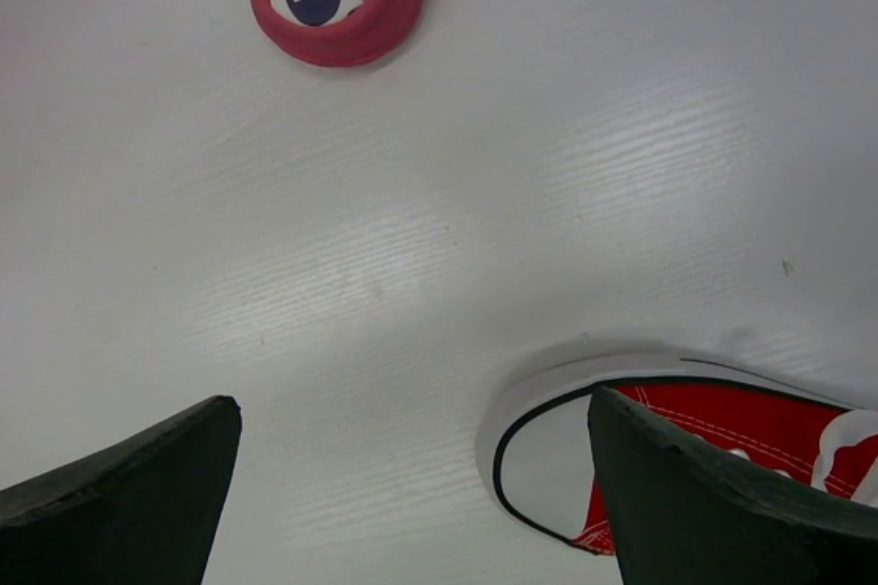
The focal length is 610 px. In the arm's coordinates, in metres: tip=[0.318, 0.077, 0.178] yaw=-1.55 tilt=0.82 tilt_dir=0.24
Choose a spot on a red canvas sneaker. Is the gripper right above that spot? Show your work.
Red canvas sneaker: pixel (857, 454)
Spot straight below the gripper: (496, 341)
Gap right in the image ≈ 0.135 m
Gap up in the image ≈ -0.032 m
Image right, in the arm's axes = (cos(yaw), sin(yaw)) = (cos(-1.55), sin(-1.55)) = (0.021, -1.000)
Image up, in the arm's axes = (-sin(yaw), cos(yaw)) = (1.000, 0.021)
Move = gap right · image right + gap up · image up = 0.135 · (0.021, -1.000) + (-0.032) · (1.000, 0.021) = (-0.029, -0.136) m
New position = tip + move = (0.318, 0.077) + (-0.029, -0.136) = (0.289, -0.059) m
Length of the move = √((-0.029)² + (-0.136)²) = 0.139 m
Lined up (within 0.02 m)? 0.139 ≥ 0.02, so no
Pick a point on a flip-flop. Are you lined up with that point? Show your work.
Flip-flop: pixel (340, 10)
Spot straight below the gripper: (496, 341)
Gap right in the image ≈ -0.058 m
Gap up in the image ≈ 0.143 m
Image right, in the arm's axes = (cos(yaw), sin(yaw)) = (cos(-1.55), sin(-1.55)) = (0.021, -1.000)
Image up, in the arm's axes = (-sin(yaw), cos(yaw)) = (1.000, 0.021)
Move = gap right · image right + gap up · image up = -0.058 · (0.021, -1.000) + 0.143 · (1.000, 0.021) = (0.142, 0.061) m
New position = tip + move = (0.318, 0.077) + (0.142, 0.061) = (0.460, 0.138) m
Length of the move = √(0.142² + 0.061²) = 0.155 m
Lined up (within 0.02 m)? 0.155 ≥ 0.02, so no
